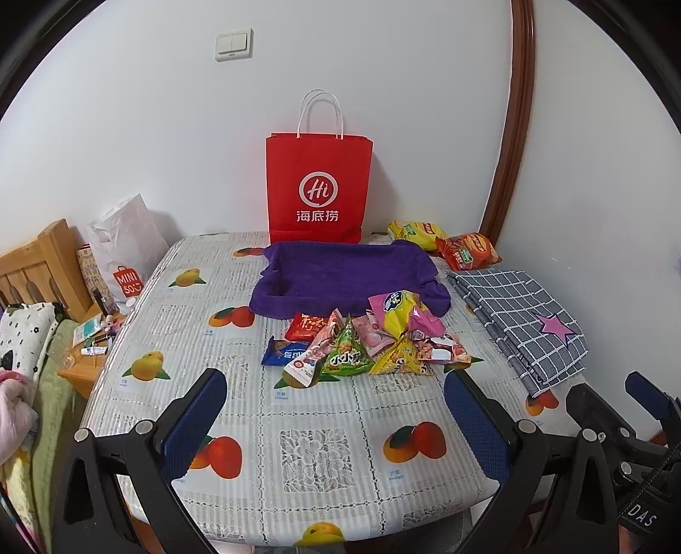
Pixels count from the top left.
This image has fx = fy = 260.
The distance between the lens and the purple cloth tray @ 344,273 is 547 millimeters.
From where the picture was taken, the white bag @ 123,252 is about 490 millimeters away.
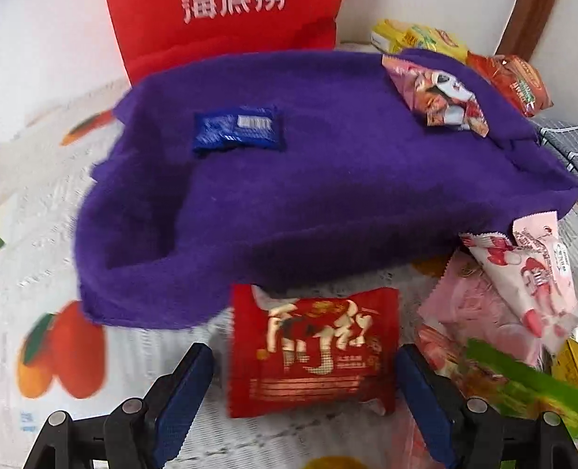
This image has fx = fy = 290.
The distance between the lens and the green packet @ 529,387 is 65 millimeters.
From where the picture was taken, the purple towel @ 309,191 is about 165 millimeters away.
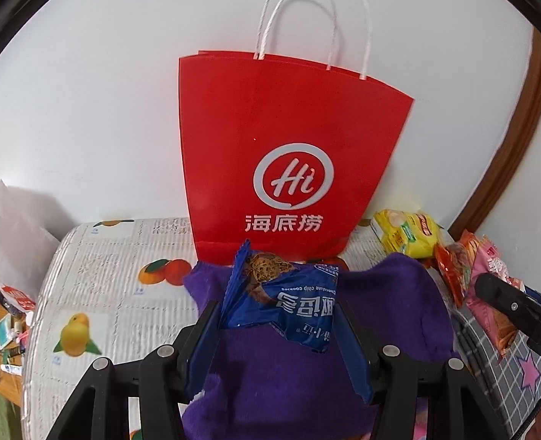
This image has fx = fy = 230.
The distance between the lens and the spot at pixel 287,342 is 249 millimeters.
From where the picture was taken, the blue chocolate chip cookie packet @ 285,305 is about 103 millimeters away.
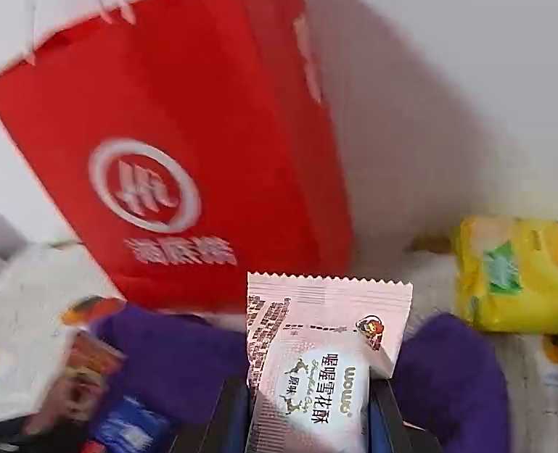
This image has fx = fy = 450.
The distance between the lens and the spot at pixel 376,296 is 118 millimeters.
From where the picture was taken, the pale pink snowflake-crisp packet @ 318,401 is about 101 millimeters away.
